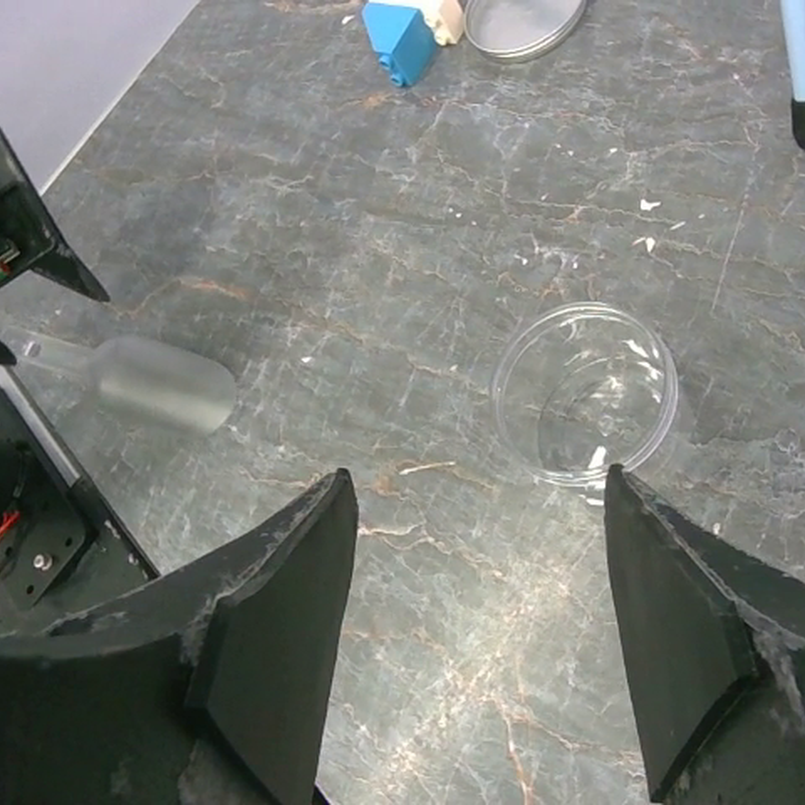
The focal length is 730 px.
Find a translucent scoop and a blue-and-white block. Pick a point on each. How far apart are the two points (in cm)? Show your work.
Translucent scoop: at (156, 384), depth ≈ 50.4 cm
Blue-and-white block: at (403, 41), depth ≈ 48.4 cm
Difference across the image ≈ 28.9 cm
Depth difference = 50.4 − 48.4 = 2.0 cm
Straight-line distance = √(difference across the image² + depth difference²) = √(28.9² + 2.0²) = 29.0 cm
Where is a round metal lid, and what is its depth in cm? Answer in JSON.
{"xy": [512, 37], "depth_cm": 47.9}
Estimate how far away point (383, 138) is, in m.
0.500
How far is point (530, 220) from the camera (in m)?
0.429
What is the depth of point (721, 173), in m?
0.392
